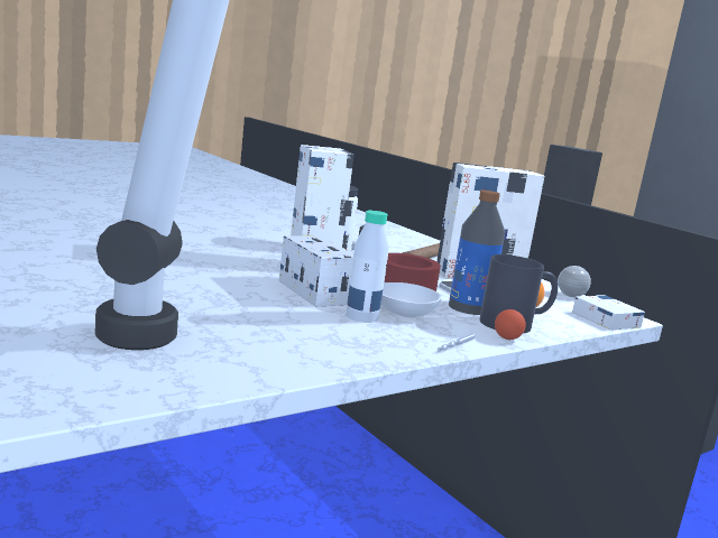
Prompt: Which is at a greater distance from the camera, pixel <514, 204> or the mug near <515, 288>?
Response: Pixel <514, 204>.

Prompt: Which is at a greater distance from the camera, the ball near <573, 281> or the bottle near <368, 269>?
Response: The ball.

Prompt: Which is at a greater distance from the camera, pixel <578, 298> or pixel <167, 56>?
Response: Pixel <578, 298>.

